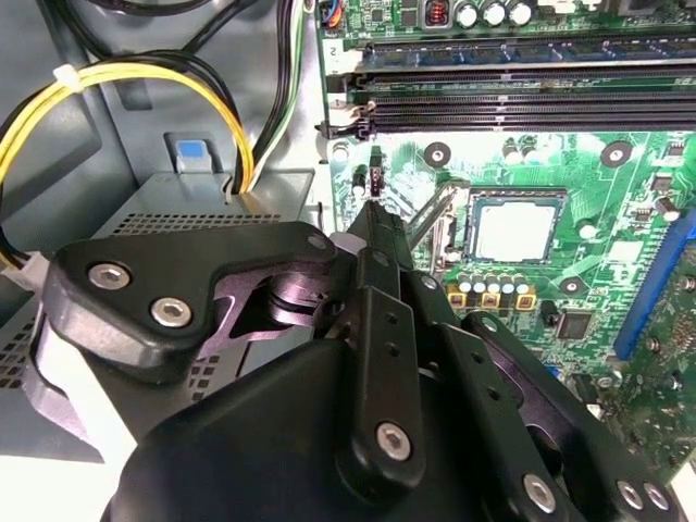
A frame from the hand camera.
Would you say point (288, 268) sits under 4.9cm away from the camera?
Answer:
No.
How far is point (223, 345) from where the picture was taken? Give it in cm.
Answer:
9.8cm.
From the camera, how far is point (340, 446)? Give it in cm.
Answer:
6.4cm.
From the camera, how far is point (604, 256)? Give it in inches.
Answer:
8.5in.
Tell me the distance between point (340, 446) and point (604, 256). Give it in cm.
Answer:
20.2cm.
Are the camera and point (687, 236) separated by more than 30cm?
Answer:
No.
